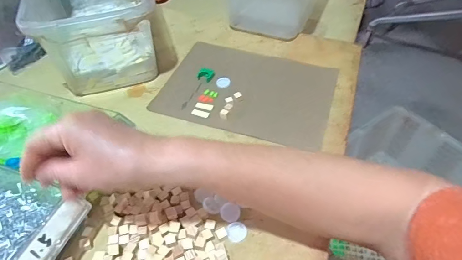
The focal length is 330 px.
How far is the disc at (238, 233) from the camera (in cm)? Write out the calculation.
Edges: (236, 221), (236, 243)
True size ~ 2.5 cm
Size in pixels = 243 - 221 = 22 px
Distance from the camera = focal length * true size / size in pixels = 330 * 2.5 / 22 = 37.5 cm
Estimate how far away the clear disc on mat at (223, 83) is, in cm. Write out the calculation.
Edges: (215, 82), (230, 82)
True size ~ 2.6 cm
Size in pixels = 230 - 215 = 15 px
Distance from the camera = focal length * true size / size in pixels = 330 * 2.6 / 15 = 57.2 cm
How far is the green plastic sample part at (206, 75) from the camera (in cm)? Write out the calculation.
Edges: (197, 74), (215, 74)
True size ~ 3.2 cm
Size in pixels = 215 - 197 = 18 px
Distance from the camera = focal length * true size / size in pixels = 330 * 3.2 / 18 = 58.7 cm
